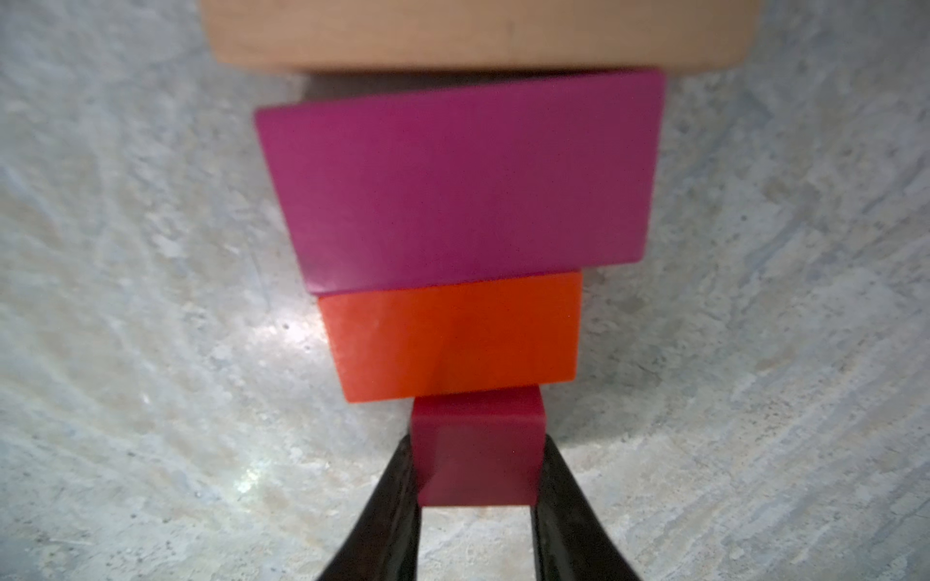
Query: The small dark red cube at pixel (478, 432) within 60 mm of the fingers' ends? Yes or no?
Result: Yes
